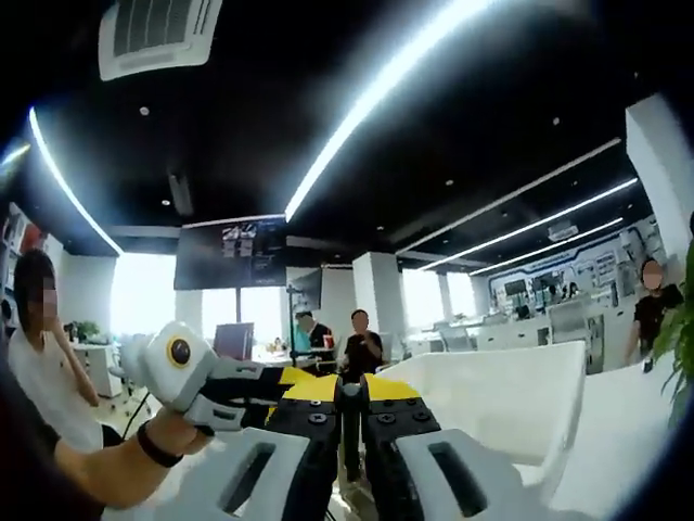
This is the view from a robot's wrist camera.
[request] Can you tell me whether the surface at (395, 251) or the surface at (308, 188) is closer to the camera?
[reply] The surface at (308, 188)
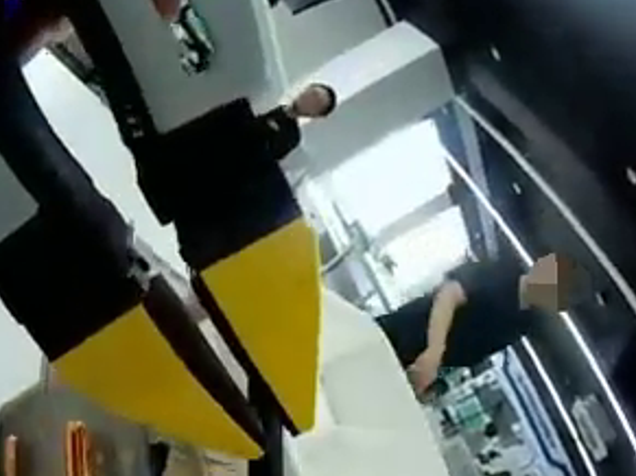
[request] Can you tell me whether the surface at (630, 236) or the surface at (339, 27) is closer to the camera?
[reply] The surface at (630, 236)
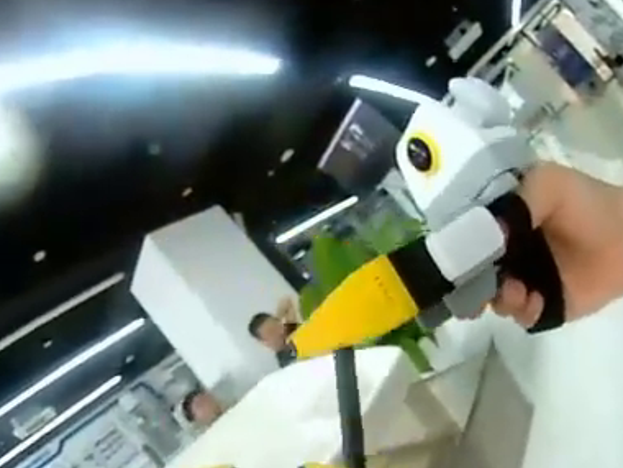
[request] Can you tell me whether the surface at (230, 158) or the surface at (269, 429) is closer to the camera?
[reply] The surface at (269, 429)
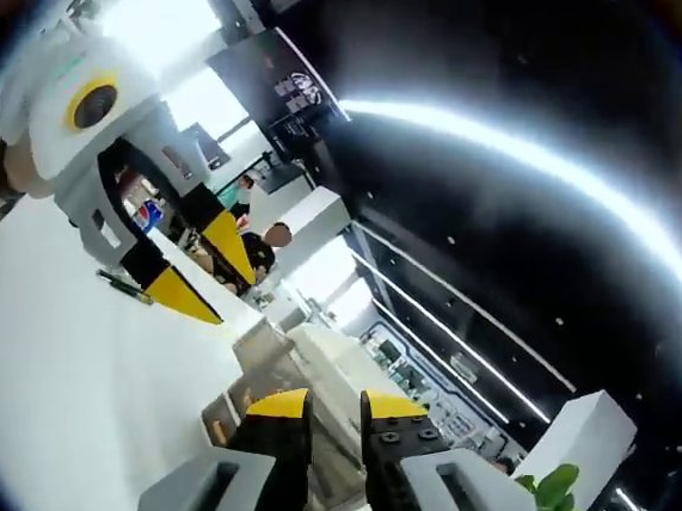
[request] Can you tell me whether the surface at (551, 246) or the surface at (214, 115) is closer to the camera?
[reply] The surface at (551, 246)
